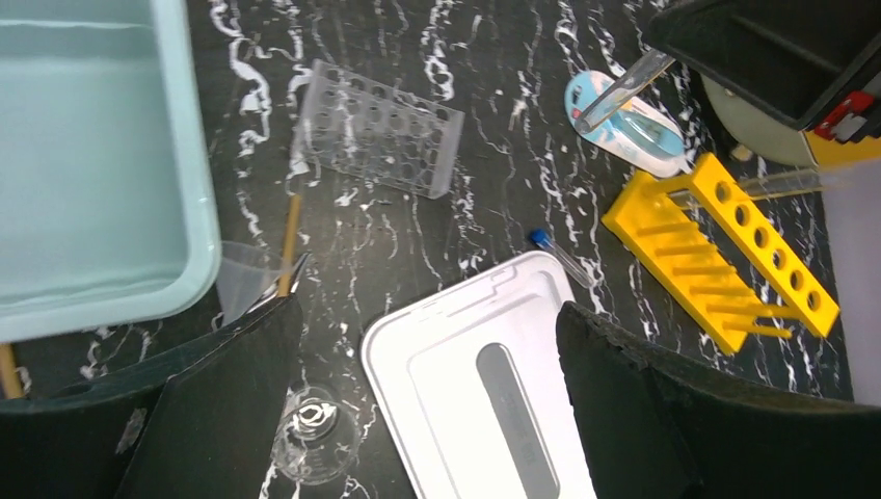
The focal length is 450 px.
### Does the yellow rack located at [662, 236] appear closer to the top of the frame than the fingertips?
yes

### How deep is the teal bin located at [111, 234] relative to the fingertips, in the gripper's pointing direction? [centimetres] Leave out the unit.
13.8

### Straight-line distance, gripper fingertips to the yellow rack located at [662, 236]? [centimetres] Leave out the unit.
42.4

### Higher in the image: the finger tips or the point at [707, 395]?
the finger tips

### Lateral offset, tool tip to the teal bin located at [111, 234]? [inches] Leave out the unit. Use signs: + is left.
9.2

